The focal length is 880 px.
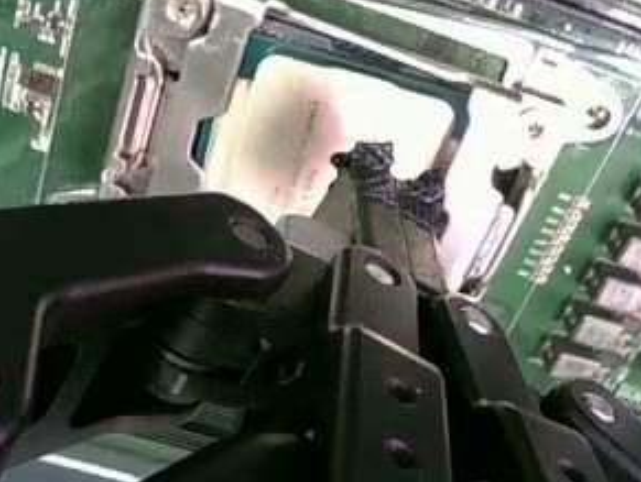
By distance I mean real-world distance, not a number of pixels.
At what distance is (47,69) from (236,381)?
0.089 meters

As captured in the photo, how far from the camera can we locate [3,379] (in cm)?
7.2

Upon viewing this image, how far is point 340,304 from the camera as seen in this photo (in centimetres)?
10.9

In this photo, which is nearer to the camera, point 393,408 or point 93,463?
point 393,408

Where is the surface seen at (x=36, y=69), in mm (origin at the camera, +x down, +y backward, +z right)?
(-33, -169, -55)

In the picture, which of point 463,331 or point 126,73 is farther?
point 126,73

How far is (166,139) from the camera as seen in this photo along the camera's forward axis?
0.169 m

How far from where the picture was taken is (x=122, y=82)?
170 mm

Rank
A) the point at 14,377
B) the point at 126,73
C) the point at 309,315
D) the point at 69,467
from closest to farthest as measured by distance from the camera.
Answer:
the point at 14,377 → the point at 309,315 → the point at 126,73 → the point at 69,467

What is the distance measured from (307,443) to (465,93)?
9.2 centimetres

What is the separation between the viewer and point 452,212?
17.4 cm

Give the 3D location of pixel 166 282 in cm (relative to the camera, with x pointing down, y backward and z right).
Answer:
(0.5, -9.8, -1.7)

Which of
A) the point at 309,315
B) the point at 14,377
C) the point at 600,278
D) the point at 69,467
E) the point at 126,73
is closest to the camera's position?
the point at 14,377

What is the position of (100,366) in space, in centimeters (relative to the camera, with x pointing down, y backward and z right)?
(1.5, -10.5, -2.7)

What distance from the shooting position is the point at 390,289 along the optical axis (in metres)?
0.119

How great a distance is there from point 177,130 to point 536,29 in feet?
0.229

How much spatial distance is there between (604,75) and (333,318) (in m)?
0.091

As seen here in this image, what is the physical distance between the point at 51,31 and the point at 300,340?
89mm

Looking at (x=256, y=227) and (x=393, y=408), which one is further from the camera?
(x=256, y=227)

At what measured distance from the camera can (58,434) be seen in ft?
0.315

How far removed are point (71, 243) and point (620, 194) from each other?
0.408 feet

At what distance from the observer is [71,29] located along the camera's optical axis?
0.165 meters

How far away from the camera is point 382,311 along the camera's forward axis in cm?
11.2
